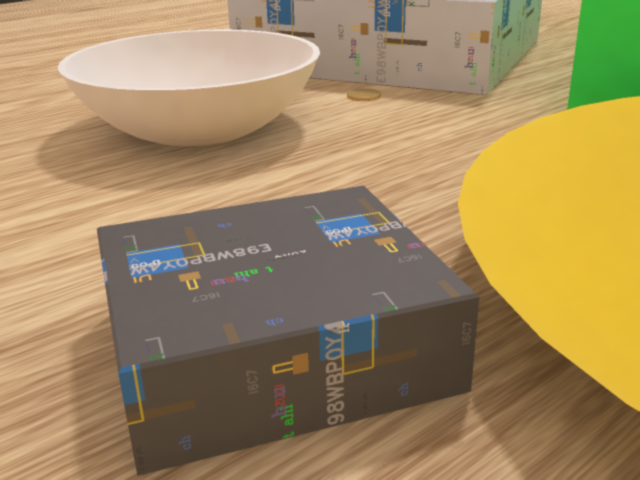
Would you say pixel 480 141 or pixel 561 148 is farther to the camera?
pixel 480 141

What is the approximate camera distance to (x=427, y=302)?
0.526 ft

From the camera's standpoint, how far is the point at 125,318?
157 millimetres

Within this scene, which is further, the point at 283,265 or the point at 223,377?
the point at 283,265

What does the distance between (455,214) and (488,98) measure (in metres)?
0.153

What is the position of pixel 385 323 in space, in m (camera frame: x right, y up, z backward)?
(0.014, -0.018, -0.158)

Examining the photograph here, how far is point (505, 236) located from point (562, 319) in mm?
43

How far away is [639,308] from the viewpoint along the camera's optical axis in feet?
0.637

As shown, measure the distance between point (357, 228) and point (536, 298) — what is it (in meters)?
0.049

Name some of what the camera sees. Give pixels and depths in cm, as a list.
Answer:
- coin (364, 94): 40.2 cm
- box (278, 323): 15.4 cm

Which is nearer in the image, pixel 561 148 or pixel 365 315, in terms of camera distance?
pixel 365 315

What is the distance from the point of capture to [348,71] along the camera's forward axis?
1.408 ft

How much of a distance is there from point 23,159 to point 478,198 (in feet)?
0.699

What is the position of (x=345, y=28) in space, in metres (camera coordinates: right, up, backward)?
(0.015, 0.122, -0.419)

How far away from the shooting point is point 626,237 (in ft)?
0.768

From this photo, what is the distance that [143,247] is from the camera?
0.187 m

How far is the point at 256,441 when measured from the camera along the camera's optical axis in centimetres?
16.0

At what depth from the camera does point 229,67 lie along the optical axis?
1.302 feet
